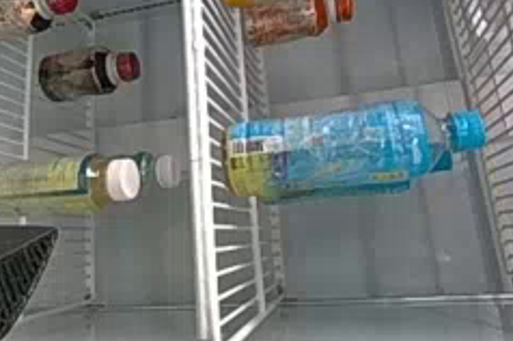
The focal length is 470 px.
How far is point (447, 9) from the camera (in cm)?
66.2
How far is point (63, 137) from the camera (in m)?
0.688
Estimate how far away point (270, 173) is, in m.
0.382
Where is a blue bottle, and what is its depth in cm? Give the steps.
Position in the image: (354, 152)
Edge pixels: (228, 165), (485, 137)
Apparent size = √((485 − 228)² + (165 − 137)²) = 259 px
Actual size ≈ 20.4 cm
Depth = focal length × actual size ÷ apparent size = 470 × 20.4 ÷ 259 = 37.0 cm
